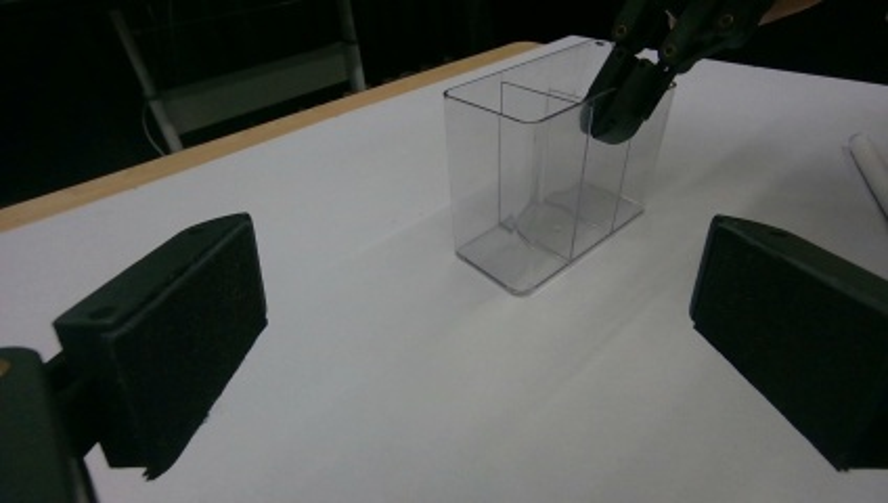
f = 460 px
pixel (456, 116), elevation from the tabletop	9.5 cm.
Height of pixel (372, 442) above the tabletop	0.0 cm.
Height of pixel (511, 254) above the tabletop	2.4 cm.
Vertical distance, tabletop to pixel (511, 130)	9.7 cm.
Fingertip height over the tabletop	11.3 cm.
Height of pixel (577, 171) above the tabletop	6.7 cm.
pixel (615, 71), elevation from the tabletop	10.9 cm.
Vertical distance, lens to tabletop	18.4 cm.
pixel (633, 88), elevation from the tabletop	10.4 cm.
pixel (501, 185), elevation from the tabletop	6.5 cm.
